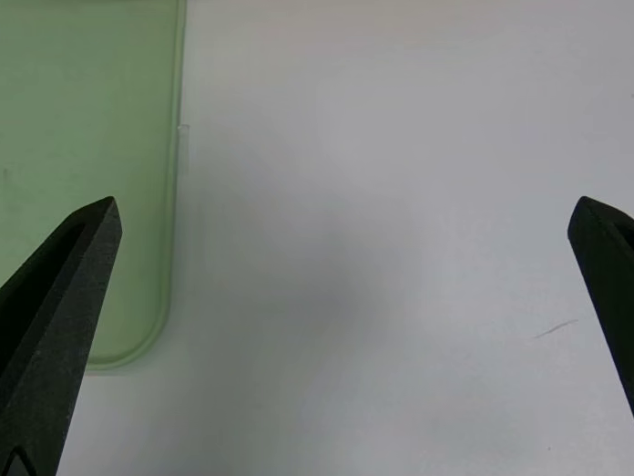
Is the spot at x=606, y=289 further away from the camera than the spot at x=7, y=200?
no
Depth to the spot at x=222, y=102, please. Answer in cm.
The depth is 35 centimeters.
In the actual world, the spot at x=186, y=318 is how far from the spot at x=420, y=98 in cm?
~18 centimeters
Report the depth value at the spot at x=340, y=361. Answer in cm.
Its depth is about 30 centimeters.
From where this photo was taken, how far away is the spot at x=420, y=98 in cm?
Somewhere near 34 centimeters.
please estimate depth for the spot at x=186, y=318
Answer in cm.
Roughly 32 centimeters.
